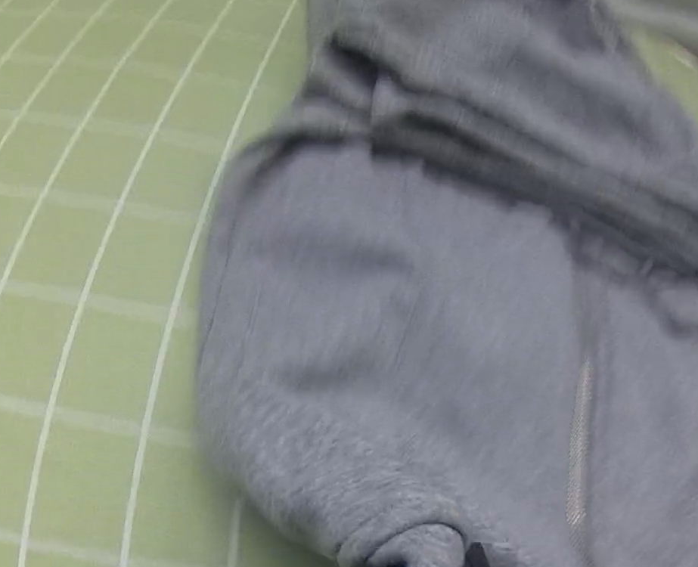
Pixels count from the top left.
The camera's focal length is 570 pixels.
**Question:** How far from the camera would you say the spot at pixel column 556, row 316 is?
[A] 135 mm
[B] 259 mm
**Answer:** B

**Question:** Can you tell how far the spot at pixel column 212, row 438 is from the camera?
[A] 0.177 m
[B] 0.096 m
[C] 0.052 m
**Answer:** A

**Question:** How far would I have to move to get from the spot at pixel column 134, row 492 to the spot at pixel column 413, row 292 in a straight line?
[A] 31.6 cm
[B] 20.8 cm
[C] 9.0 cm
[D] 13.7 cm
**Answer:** D

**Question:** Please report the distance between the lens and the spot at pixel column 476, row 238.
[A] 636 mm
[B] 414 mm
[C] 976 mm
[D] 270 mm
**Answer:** D

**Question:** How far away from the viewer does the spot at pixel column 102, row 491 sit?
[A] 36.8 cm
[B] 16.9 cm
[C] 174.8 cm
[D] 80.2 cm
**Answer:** B

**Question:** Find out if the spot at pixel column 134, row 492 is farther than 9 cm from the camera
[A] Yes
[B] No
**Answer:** A

